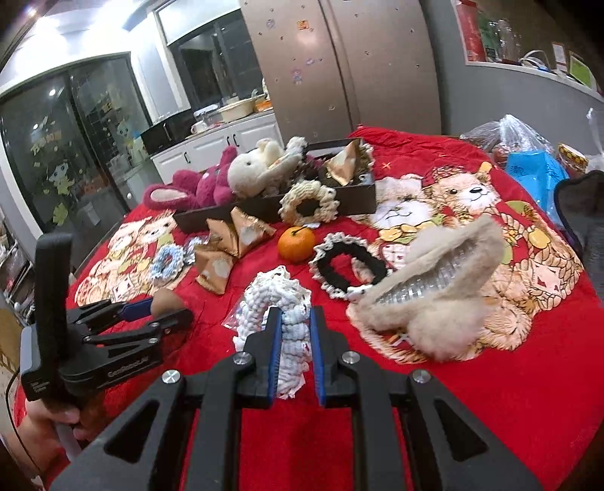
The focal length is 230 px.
> With a gradient filter shading the lower part of the frame, which of the white knitted scrunchie near (x=271, y=289) or the white crocheted scrunchie near (x=307, y=190) receives heavier shading?
the white knitted scrunchie
> If both were the same real size, which would look bigger in the photo: the beige plush toy near (x=263, y=167) or the white knitted scrunchie near (x=271, y=289)?
the white knitted scrunchie
> Suppose the image is a map with north at the top. Is the white knitted scrunchie near (x=271, y=289) north of the beige plush toy near (x=263, y=167)?
no
